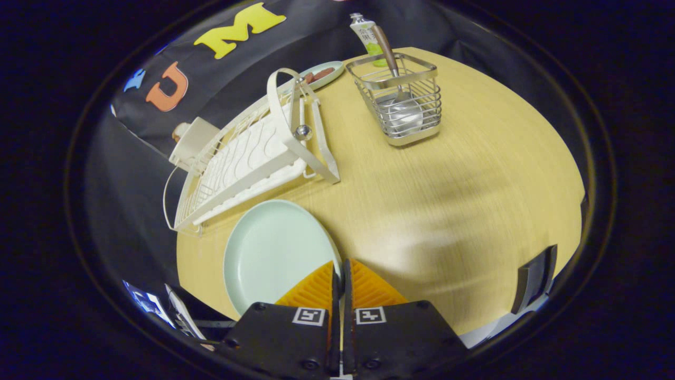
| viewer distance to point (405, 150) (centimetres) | 18 |
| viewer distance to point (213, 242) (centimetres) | 27 |
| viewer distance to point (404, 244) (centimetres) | 13 |
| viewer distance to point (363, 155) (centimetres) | 20 |
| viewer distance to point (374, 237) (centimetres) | 15 |
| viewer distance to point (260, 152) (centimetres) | 30 |
